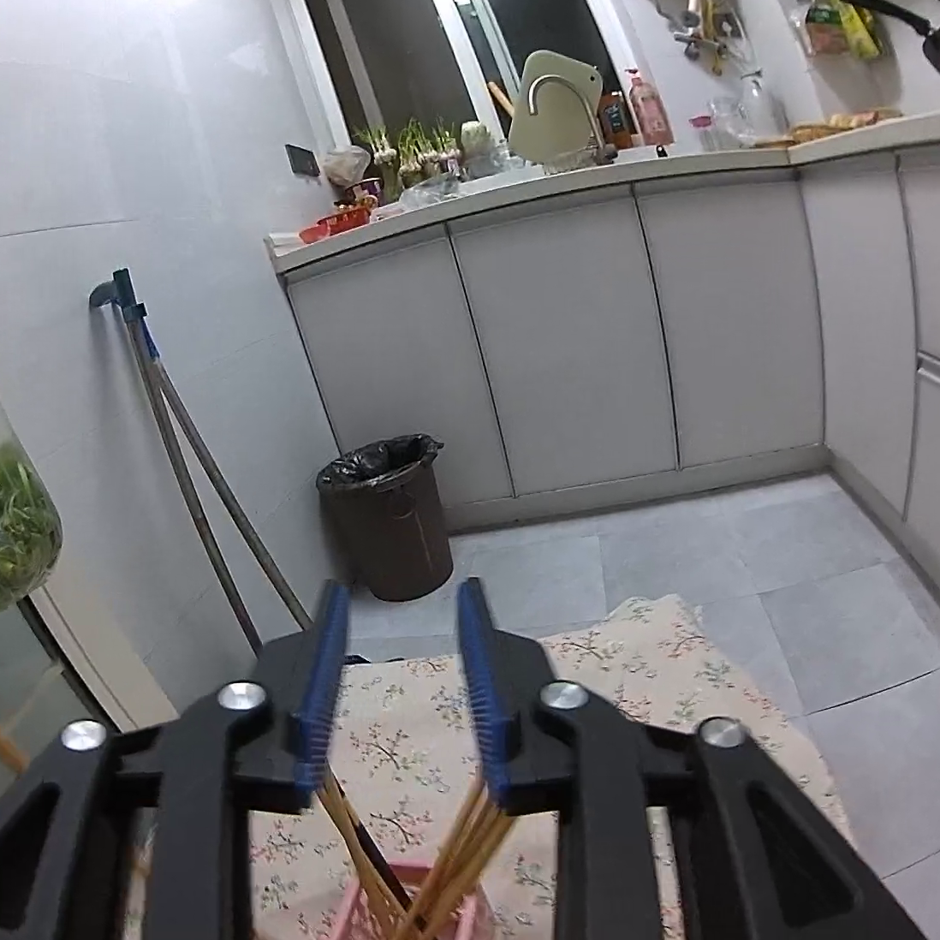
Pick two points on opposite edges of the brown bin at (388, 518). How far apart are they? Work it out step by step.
Actual span ~ 37.3 cm
Edges: (374, 441), (406, 601)
Apparent span = sqrt((406 - 374)**2 + (601 - 441)**2) = 163 px
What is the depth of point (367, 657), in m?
1.008
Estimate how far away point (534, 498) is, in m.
1.246
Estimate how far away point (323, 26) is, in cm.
142.6
